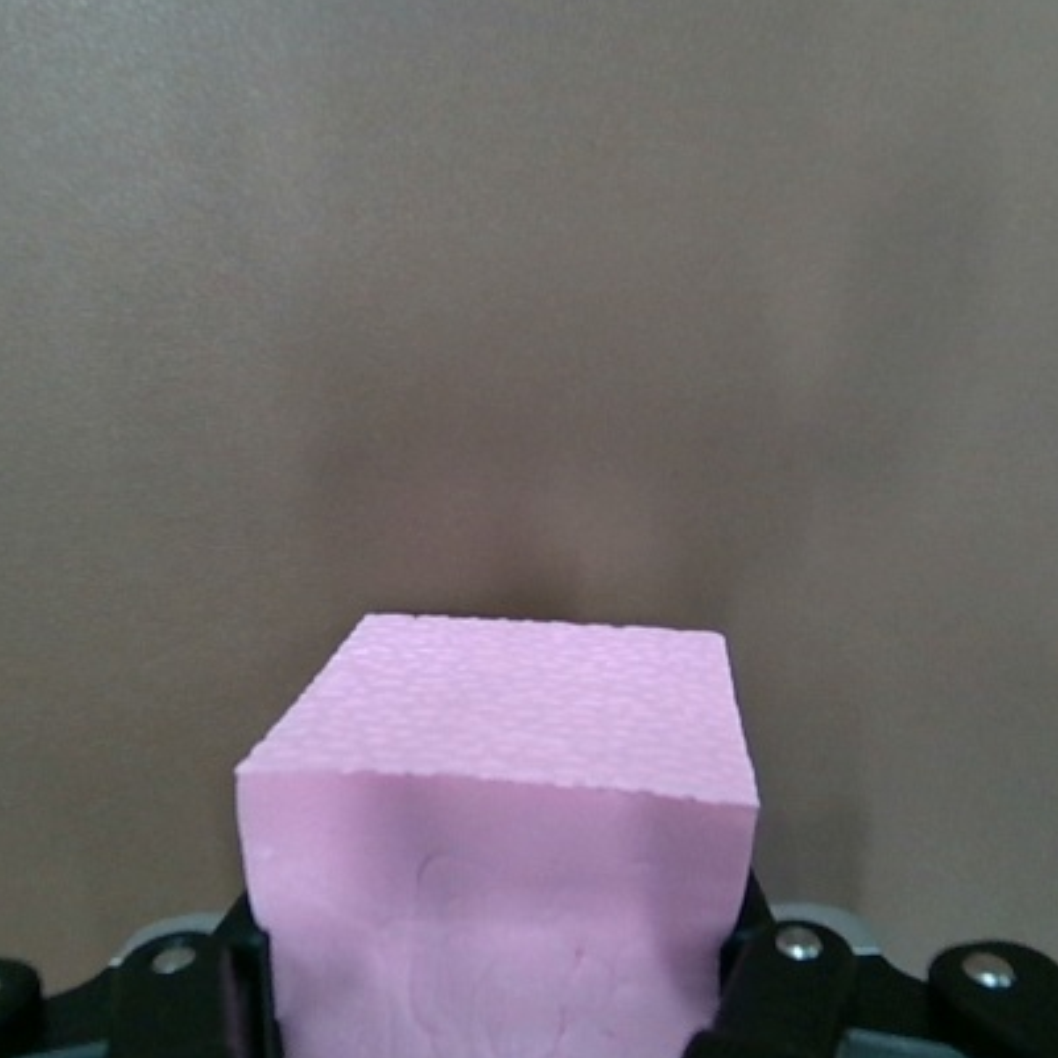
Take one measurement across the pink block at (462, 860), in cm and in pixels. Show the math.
Actual size ≈ 5.7 cm
Opposite edges: (246, 860), (747, 860)
Size in pixels = 747 - 246 = 501 px
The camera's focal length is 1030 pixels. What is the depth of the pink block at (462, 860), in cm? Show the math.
Distance from the camera = focal length * actual size / size in pixels = 1030 * 5.7 / 501 = 11.7 cm
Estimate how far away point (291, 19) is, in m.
0.153
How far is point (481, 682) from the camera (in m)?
0.140
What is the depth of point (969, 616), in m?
0.192
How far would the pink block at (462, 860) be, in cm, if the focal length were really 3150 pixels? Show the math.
Distance from the camera = focal length * actual size / size in pixels = 3150 * 5.7 / 501 = 35.8 cm
